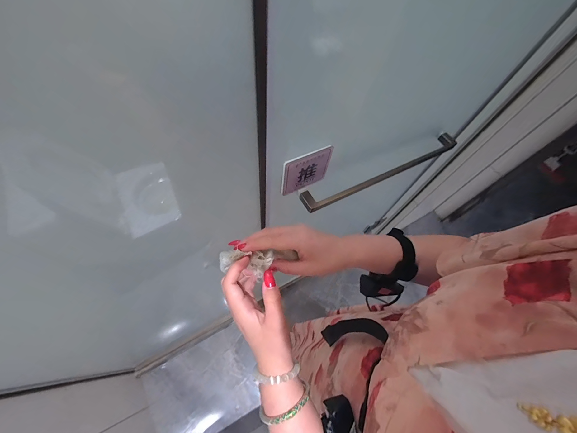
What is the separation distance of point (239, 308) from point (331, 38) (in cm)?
56.8

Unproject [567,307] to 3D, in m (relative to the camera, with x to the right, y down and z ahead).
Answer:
(0.194, 0.063, 0.173)

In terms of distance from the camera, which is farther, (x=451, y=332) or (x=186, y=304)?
(x=186, y=304)

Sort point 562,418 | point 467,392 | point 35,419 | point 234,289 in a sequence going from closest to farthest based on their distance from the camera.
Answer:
point 562,418
point 467,392
point 234,289
point 35,419

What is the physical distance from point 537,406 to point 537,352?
0.108ft

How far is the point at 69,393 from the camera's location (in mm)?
847

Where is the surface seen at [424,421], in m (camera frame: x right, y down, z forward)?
(0.103, 0.156, 0.189)

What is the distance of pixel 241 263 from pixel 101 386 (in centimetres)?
110.5

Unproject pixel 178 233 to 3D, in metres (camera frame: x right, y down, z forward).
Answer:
(-0.577, 0.090, 1.298)

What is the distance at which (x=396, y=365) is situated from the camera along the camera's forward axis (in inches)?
9.23

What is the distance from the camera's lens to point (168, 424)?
3.579ft

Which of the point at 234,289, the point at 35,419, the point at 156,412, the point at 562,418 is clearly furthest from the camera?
the point at 156,412

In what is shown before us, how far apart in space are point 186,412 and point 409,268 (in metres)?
1.255

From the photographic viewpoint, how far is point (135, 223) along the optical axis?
3.657 ft

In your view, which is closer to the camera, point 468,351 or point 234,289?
point 468,351

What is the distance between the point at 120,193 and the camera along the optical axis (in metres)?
1.070

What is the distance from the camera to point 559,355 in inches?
6.24

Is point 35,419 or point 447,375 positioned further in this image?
point 35,419

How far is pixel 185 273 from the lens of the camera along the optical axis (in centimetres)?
132.8

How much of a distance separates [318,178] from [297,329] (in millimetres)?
741

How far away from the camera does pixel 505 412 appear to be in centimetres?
16.5

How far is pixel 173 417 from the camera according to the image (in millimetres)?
1098

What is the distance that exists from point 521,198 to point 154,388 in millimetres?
2682
